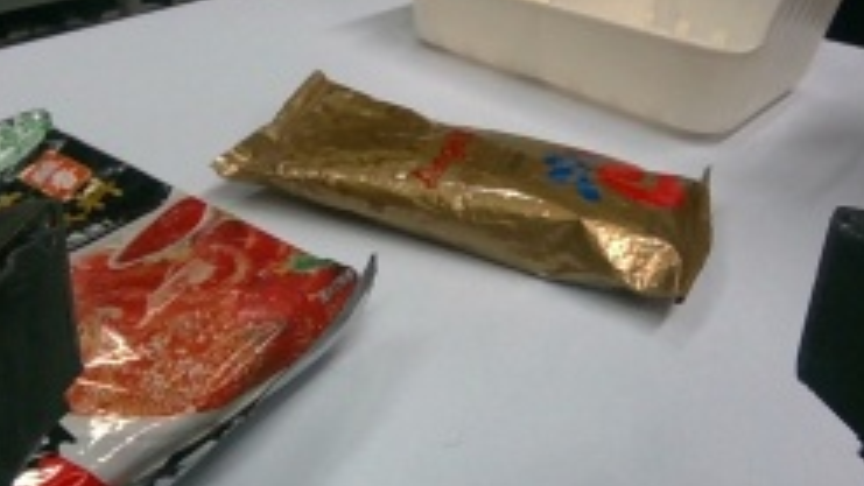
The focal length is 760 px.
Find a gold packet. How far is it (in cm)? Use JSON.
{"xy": [596, 222], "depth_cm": 28.3}
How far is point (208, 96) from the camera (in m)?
0.426
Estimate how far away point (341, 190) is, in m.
0.312
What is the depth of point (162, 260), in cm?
24.2
